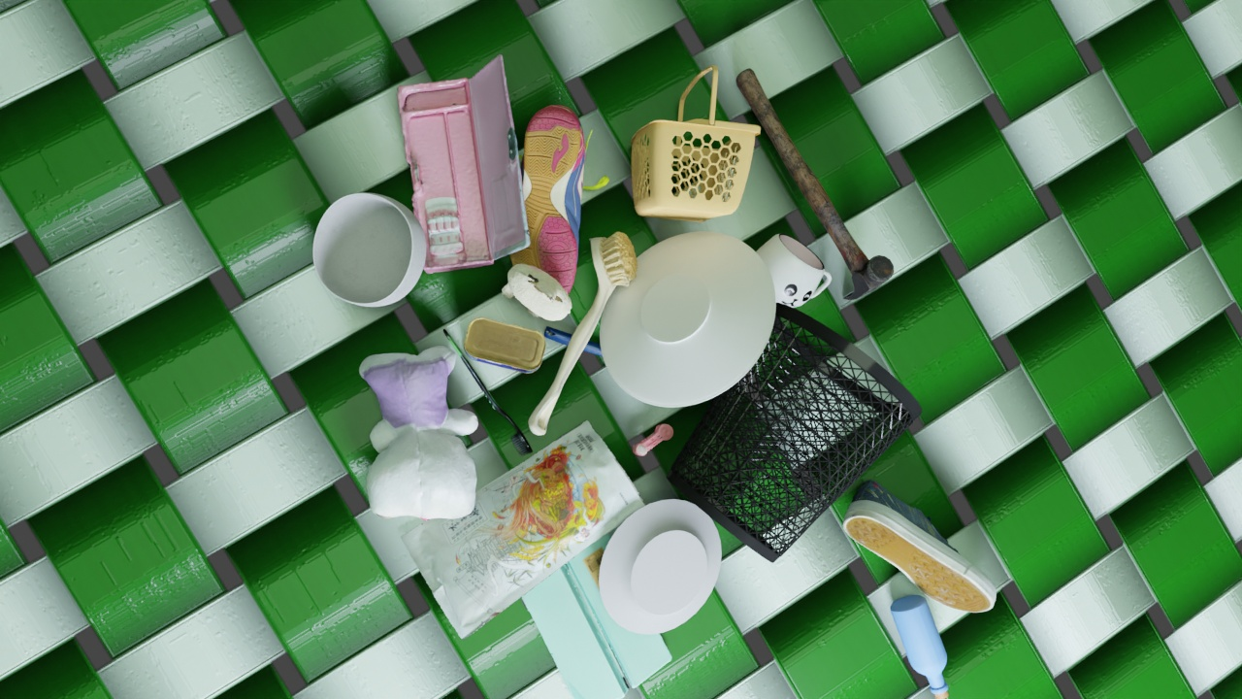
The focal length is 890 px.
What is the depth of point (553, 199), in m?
1.06
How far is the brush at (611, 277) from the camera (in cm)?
108.9
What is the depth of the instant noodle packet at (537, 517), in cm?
107.4
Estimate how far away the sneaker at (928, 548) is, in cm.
114.8
